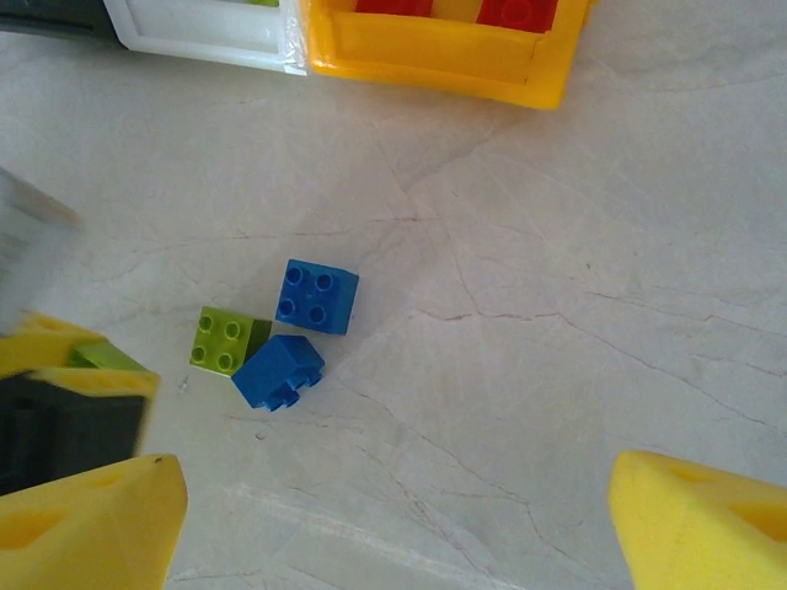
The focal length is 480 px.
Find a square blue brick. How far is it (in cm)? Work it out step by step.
Pixel: (317, 294)
Endpoints: (281, 288), (352, 305)
Size in the image = sqrt((352 - 281)^2 + (305 - 288)^2) = 73 px
Real size: about 3.6 cm
Distance = focal length * real size / size in the image = 480 * 3.6 / 73 = 23.7 cm
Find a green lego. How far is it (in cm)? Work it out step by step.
Pixel: (228, 338)
Endpoints: (222, 374), (237, 313)
Size in the image = sqrt((237 - 222)^2 + (374 - 313)^2) = 63 px
Real size: about 3.1 cm
Distance = focal length * real size / size in the image = 480 * 3.1 / 63 = 23.6 cm
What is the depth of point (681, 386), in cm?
20.4
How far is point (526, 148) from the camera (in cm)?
23.2
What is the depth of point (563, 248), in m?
0.223
